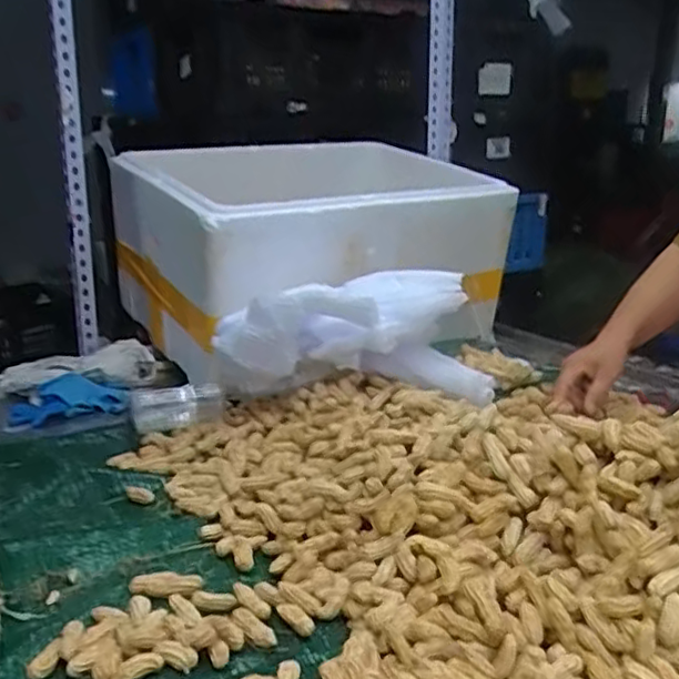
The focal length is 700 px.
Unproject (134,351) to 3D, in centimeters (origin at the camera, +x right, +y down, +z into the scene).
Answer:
(-34.8, 2.0, 118.2)

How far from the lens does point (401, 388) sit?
0.863m

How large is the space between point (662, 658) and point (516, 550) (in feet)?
0.511

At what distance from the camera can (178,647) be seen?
551 millimetres

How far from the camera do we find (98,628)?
57.4cm

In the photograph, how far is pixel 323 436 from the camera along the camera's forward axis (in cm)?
81.1

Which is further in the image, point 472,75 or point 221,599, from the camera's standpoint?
point 472,75

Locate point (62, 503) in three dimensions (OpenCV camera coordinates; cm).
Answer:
(-31.9, 18.9, 80.3)

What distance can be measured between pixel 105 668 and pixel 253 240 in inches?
25.34

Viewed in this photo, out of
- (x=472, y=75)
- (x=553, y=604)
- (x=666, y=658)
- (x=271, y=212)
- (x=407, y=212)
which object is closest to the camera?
(x=666, y=658)

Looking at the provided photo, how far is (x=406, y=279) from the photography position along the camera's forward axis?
38.83 inches

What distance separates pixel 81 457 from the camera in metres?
0.895

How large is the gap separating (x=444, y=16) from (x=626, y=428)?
1.133m

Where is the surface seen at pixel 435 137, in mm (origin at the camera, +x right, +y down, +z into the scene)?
(213, -450, 1547)

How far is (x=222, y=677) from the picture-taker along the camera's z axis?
1.758 feet

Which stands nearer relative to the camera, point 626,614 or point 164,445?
point 626,614

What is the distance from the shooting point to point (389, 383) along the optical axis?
901 millimetres

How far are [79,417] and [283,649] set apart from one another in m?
0.616

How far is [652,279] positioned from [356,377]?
530mm

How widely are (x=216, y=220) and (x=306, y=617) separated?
58.0cm

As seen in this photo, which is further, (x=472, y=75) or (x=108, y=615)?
(x=472, y=75)

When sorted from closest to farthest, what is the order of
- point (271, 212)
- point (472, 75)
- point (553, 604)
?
point (553, 604), point (271, 212), point (472, 75)

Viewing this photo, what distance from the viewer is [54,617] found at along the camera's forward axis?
1.969 feet
